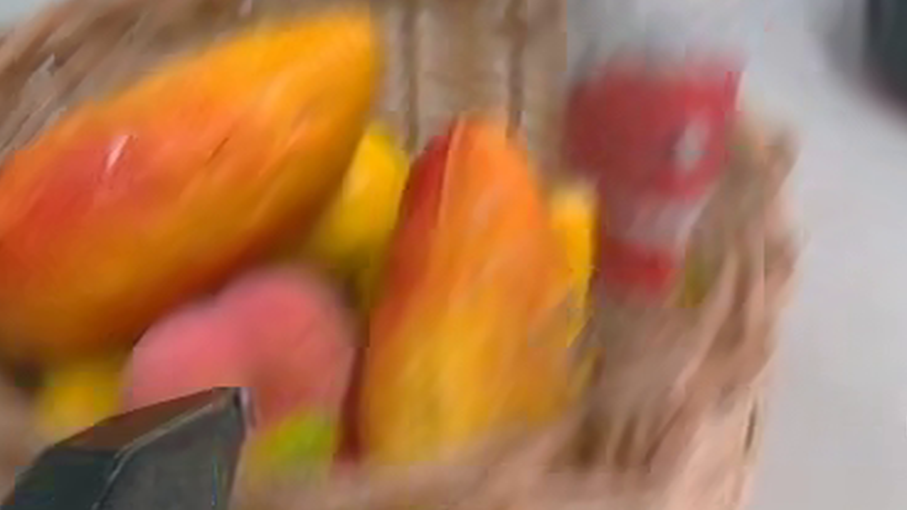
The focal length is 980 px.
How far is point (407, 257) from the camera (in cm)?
20.1
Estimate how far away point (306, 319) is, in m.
0.205
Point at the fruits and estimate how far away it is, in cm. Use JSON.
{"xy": [183, 176], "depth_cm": 20.3}
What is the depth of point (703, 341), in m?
0.156
